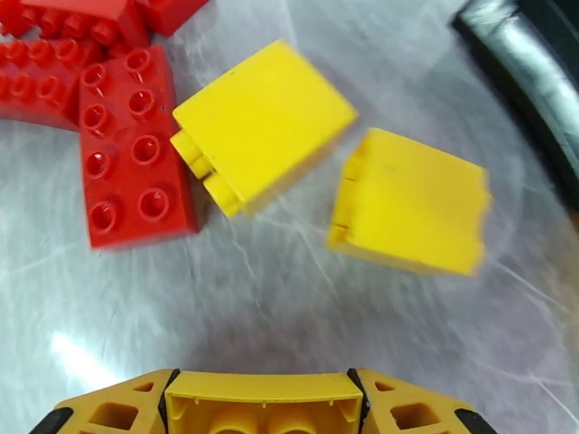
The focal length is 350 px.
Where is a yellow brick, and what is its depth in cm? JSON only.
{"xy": [259, 127], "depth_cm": 8.5}
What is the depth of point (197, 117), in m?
0.085
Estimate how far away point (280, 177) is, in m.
0.087
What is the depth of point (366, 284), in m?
0.110
